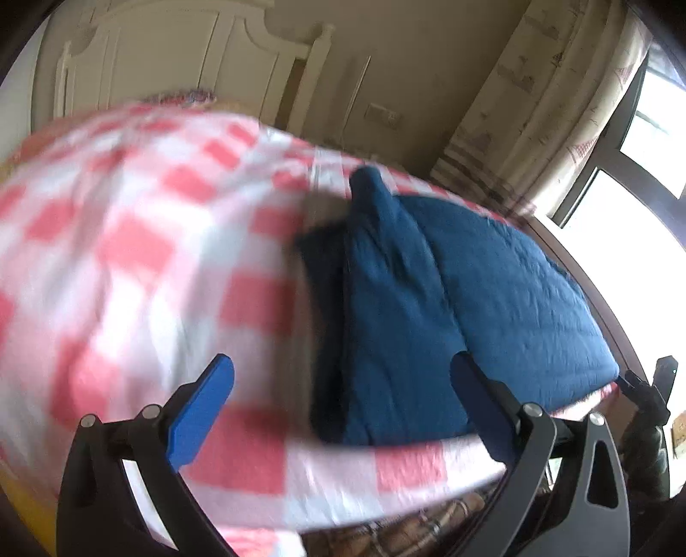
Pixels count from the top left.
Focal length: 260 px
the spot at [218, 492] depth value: 9.5 cm
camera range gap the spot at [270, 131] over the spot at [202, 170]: 19.3 cm
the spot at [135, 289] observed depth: 13.4 cm
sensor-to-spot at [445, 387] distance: 13.6 cm
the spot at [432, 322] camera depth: 16.3 cm
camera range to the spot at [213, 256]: 20.7 cm
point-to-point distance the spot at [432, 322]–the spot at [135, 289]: 19.7 cm
